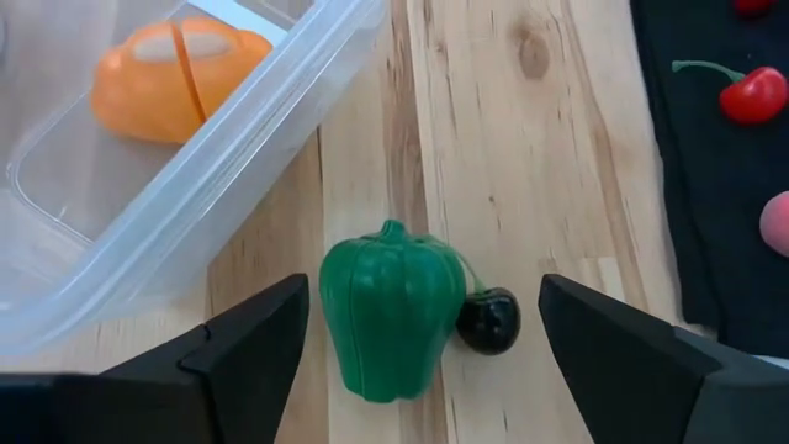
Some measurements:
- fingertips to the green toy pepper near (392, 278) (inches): 0.6
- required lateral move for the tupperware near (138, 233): left
